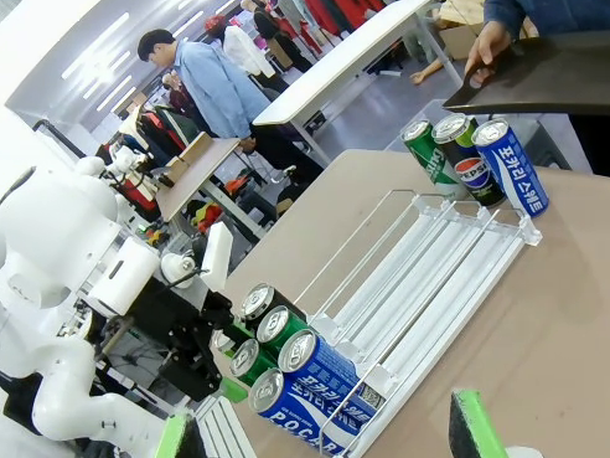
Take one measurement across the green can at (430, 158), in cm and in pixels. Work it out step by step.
Real size ≈ 13.5 cm
Opposite edges: (411, 123), (453, 199)
Size in pixels = √((453 − 411)² + (199 − 123)²) = 87 px
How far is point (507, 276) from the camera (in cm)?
53.4
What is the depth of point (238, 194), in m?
3.264
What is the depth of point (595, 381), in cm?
38.1
